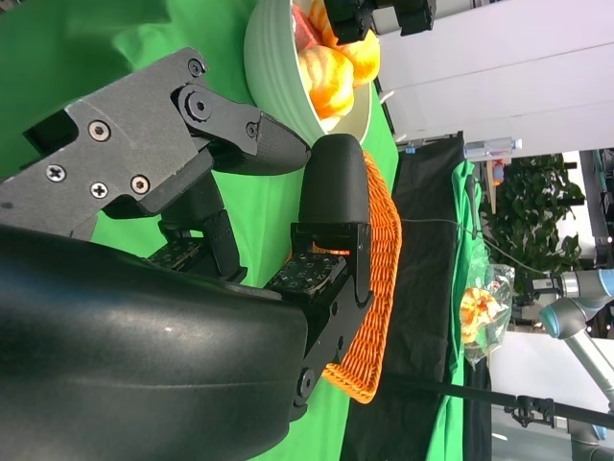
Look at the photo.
[request] Work out how far the spot at pixel (458, 260) is from the camera's viewpoint. Report lengths in inches. Format: JSON
[reply] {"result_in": 40.2}
[request] Work out how far the spot at pixel (377, 240) is from the camera's viewpoint. Report lengths in inches. Format: JSON
[reply] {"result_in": 22.9}
[request] Work out how far the spot at pixel (462, 143) is from the camera's viewpoint. Report lengths in inches. Format: JSON
[reply] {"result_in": 47.1}
[request] Work out how far the spot at pixel (578, 311) is from the camera's viewpoint. Report lengths in inches. Format: JSON
[reply] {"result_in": 50.0}
[request] Work out how far the spot at pixel (587, 214) is from the camera's viewpoint. Report lengths in inches. Format: JSON
[reply] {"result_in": 172.5}
[request] Work out how far the spot at pixel (461, 138) is from the camera's viewpoint. Report lengths in inches. Format: JSON
[reply] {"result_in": 47.3}
[request] Range to the spot at pixel (321, 395)? Report lengths in inches. Format: JSON
[reply] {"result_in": 19.8}
